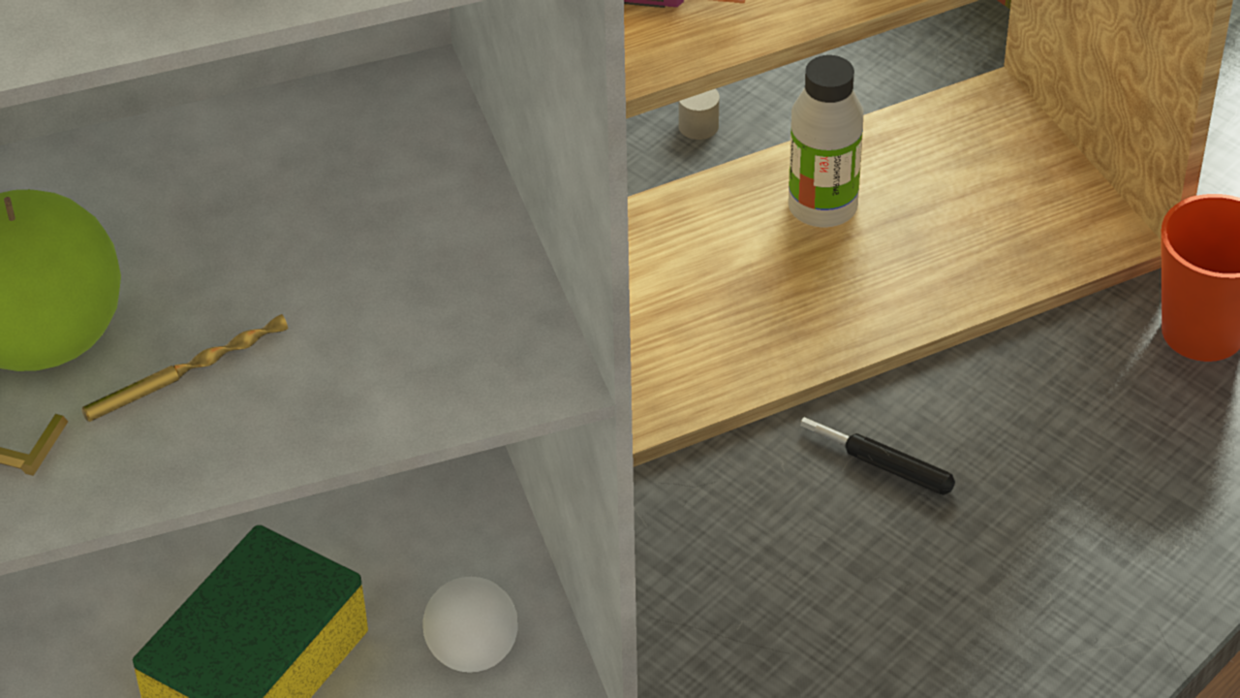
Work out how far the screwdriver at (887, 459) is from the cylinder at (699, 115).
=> approx 1 foot
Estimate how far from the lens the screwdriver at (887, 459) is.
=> That's 5 feet.
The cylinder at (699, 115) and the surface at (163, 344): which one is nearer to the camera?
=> The surface at (163, 344), I think.
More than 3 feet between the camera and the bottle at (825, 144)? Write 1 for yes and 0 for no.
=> 1
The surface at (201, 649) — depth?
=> That's 4 feet.
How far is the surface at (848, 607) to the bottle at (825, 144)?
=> About 1 foot.
